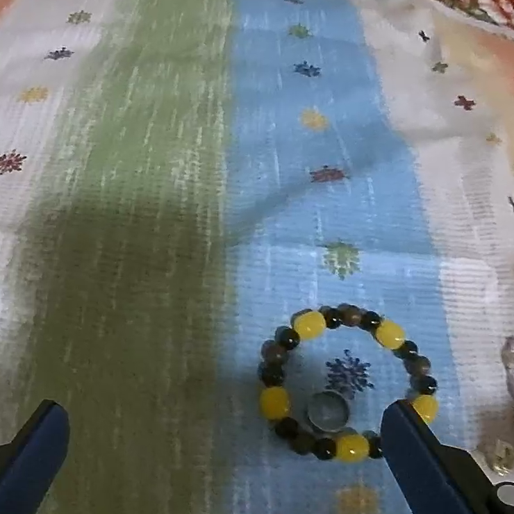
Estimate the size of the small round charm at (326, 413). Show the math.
Real size ≈ 1.9 cm
Opposite edges: (323, 434), (330, 390)
Apparent size = √((330 − 323)² + (434 − 390)²) = 45 px
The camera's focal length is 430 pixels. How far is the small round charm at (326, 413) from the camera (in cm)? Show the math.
Distance from the camera = focal length × real size ÷ apparent size = 430 × 1.9 ÷ 45 = 18.2 cm
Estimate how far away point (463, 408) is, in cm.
18.0
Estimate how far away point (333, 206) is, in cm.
22.5
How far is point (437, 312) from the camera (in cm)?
20.2
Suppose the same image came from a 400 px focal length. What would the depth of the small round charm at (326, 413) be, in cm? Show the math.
Distance from the camera = focal length × real size ÷ apparent size = 400 × 1.9 ÷ 45 = 16.9 cm
